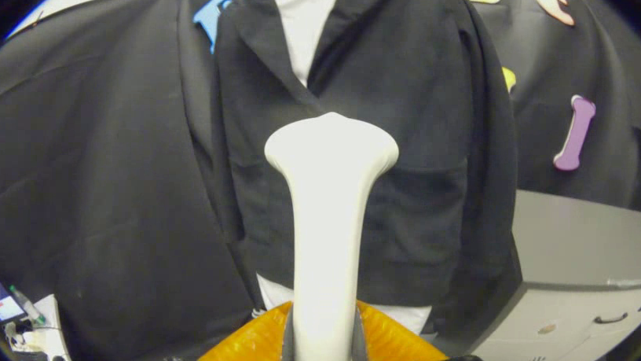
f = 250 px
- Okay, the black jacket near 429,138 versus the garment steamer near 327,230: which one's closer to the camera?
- It's the garment steamer.
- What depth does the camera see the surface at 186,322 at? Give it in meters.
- About 0.97 m.
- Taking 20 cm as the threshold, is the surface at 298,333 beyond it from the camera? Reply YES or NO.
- NO.
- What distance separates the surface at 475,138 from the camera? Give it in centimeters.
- About 28 cm.
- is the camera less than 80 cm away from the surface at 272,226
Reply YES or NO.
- YES.
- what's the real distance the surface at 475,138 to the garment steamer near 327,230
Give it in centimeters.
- Around 26 cm.
